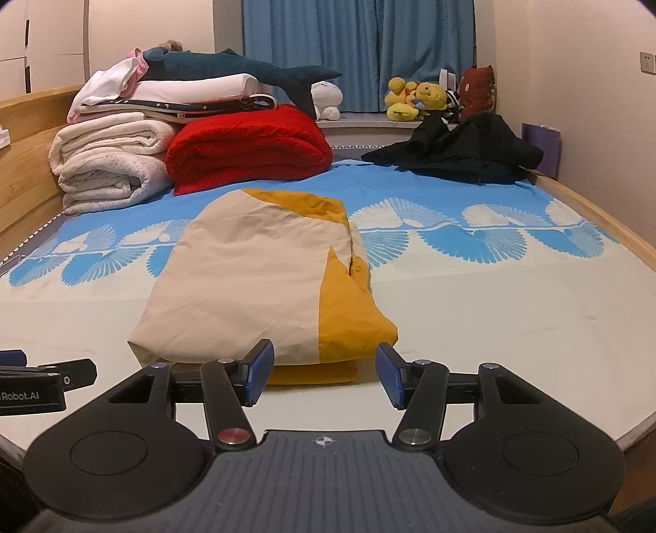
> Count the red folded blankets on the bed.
One.
> Which object has the greater depth, the spot at x=184, y=156 or the blue curtain at x=356, y=49?
My answer is the blue curtain at x=356, y=49.
> How far away does the spot at x=304, y=378 sit from the point where this was shot? (in centimetres) Round it.
31 cm or so.
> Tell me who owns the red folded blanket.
Can't tell from a photo.
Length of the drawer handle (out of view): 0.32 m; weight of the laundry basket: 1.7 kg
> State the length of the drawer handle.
0.32 m
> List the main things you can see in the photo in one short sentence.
A bed with folded blankets and towels, a dark fabric pile, plush toys, blue curtains and a robot gripper.
